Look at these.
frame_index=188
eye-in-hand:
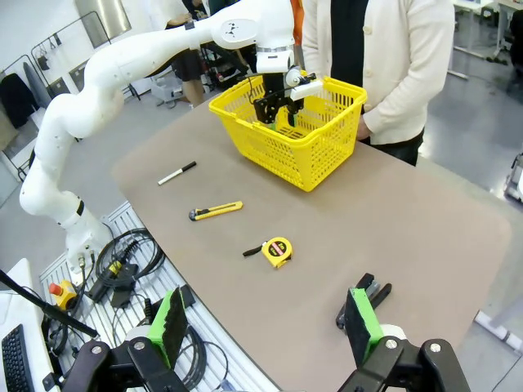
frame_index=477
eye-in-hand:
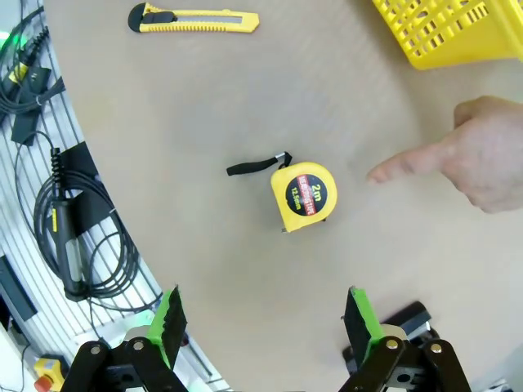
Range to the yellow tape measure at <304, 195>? 270 mm
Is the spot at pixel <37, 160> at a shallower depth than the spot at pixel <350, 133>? No
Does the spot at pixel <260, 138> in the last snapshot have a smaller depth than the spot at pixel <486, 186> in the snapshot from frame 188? Yes
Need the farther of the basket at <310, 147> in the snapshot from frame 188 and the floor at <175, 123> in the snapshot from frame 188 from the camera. The floor
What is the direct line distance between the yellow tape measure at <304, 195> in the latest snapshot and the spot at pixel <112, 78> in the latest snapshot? 243 mm
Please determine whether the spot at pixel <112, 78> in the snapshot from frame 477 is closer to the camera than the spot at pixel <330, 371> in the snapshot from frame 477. Yes
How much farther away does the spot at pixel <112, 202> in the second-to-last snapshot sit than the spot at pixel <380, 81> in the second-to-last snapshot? 1646 mm
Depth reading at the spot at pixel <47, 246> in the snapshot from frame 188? 2210 mm
